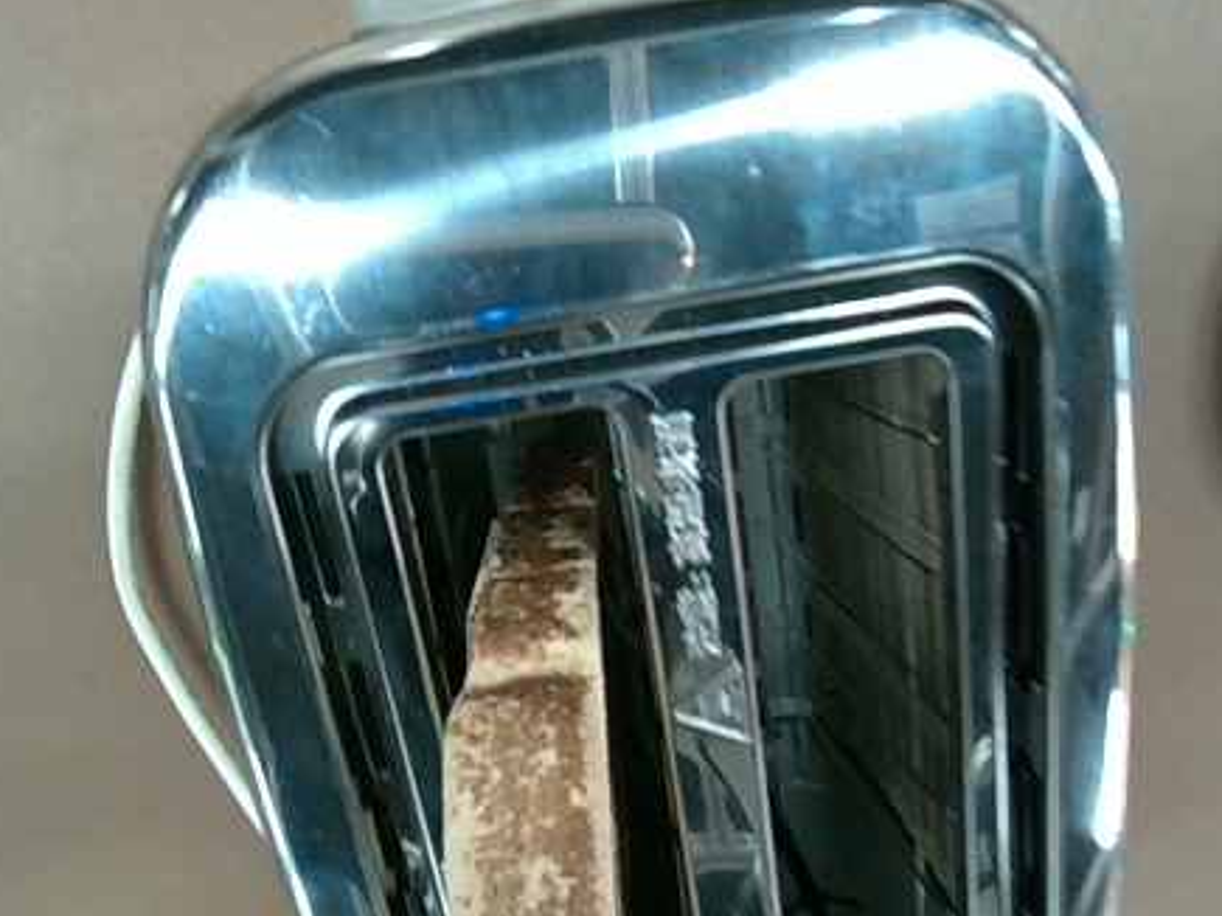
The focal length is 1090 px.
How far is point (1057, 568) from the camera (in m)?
0.18
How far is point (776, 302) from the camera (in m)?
0.16
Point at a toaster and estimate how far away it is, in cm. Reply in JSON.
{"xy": [762, 240], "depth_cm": 15.5}
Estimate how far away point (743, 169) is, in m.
0.15
